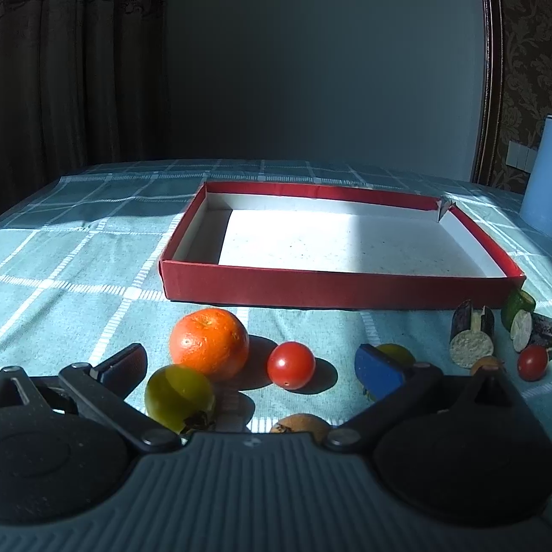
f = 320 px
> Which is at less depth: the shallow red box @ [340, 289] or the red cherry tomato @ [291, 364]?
Should be the red cherry tomato.
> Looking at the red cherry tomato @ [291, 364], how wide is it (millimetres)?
Around 26 mm, I'd say.
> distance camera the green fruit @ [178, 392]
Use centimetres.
The depth is 13.1 cm.
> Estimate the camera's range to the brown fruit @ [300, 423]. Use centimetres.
12.0 cm from the camera.
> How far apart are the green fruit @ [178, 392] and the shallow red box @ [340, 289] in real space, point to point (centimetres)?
Roughly 13.1 cm.
